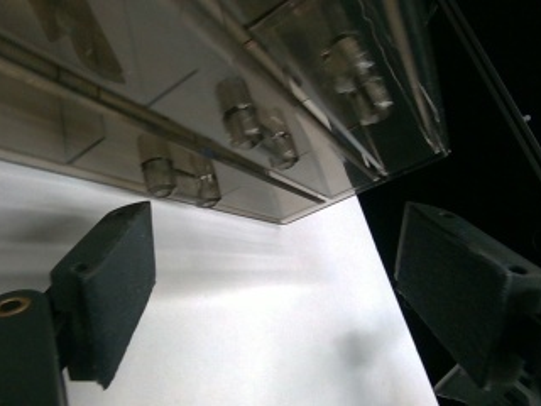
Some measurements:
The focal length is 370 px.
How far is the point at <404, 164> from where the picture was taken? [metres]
That's 0.198 m.
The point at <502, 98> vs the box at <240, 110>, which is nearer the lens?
The box at <240, 110> is closest.
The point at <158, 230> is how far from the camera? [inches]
Looks like 5.4 in.
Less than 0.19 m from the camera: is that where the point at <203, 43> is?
Yes
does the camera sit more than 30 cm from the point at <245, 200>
No
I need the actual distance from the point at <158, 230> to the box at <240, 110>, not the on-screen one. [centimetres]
It's about 6.1 cm.
